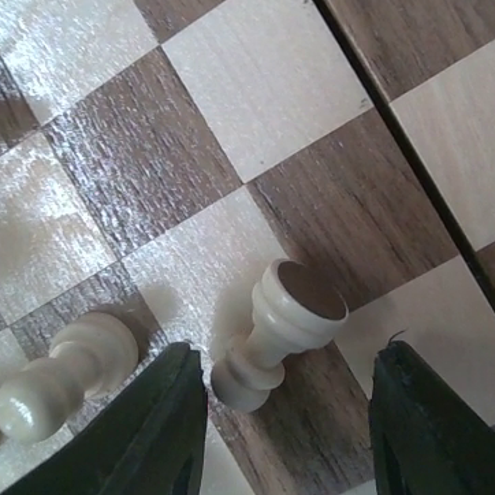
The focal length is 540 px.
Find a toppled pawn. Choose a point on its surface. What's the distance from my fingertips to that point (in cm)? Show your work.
Where the fingertips would meet: at (286, 369), depth ~ 9.5 cm
Toppled pawn: at (300, 311), depth ~ 8.5 cm
Ahead = object depth - fingertip depth = 8.5 - 9.5 = -1.0 cm
Right of the fingertips ~ 0.2 cm
Down from the fingertips ~ -1.3 cm
Total distance = sqrt(ahead**2 + right**2 + down**2) = sqrt((-1.0)**2 + 0.2**2 + (-1.3)**2) = 1.7 cm
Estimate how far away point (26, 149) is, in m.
0.107
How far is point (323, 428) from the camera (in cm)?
10.3
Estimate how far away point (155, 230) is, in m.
0.104
